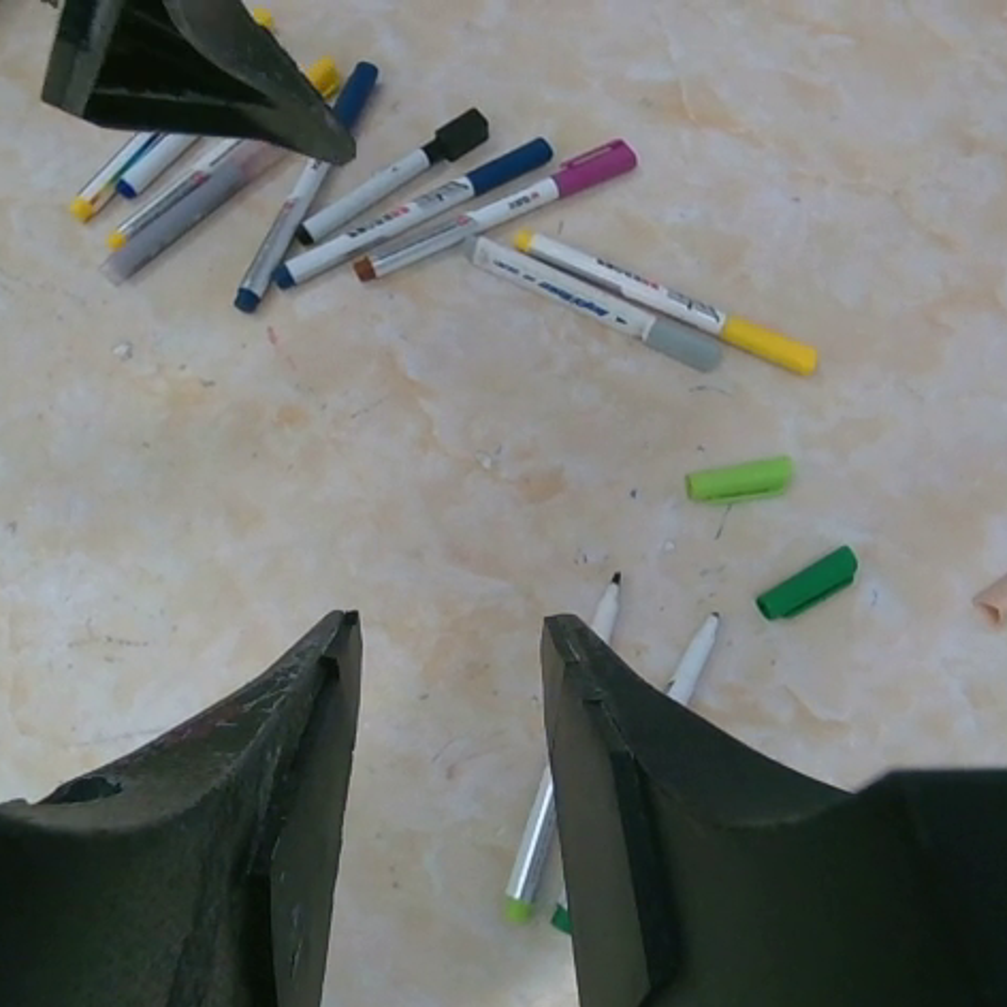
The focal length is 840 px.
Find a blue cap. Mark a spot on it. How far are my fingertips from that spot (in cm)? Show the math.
Where the fingertips would meet: pixel (454, 632), depth ≈ 14.9 cm
Blue cap: pixel (530, 154), depth ≈ 38.6 cm
Ahead = object depth - fingertip depth = 38.6 - 14.9 = 23.7 cm
Right of the fingertips ≈ 2.9 cm
Down from the fingertips ≈ -18.9 cm
Distance = sqrt(ahead^2 + right^2 + down^2) = sqrt(23.7^2 + 2.9^2 + (-18.9)^2) = 30.5 cm
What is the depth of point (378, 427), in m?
0.359
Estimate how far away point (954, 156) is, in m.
0.391
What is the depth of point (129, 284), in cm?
38.4
